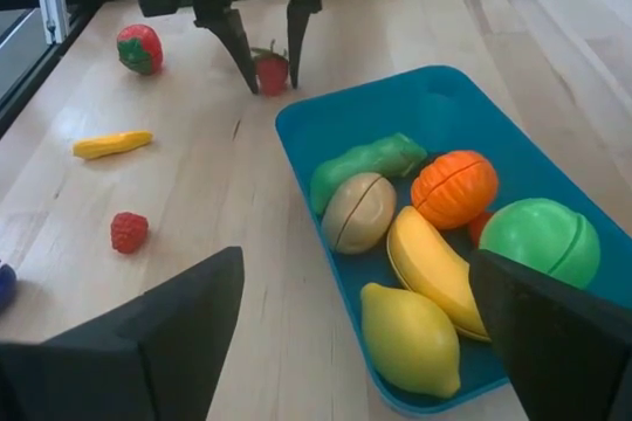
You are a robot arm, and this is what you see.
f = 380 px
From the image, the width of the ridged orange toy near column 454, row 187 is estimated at 5.0 centimetres.
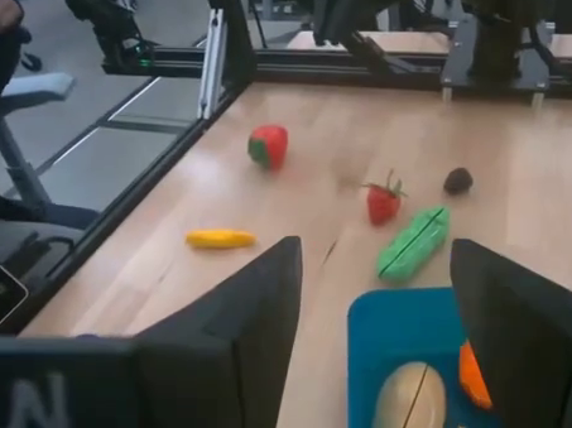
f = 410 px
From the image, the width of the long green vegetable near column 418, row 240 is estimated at 2.9 centimetres.
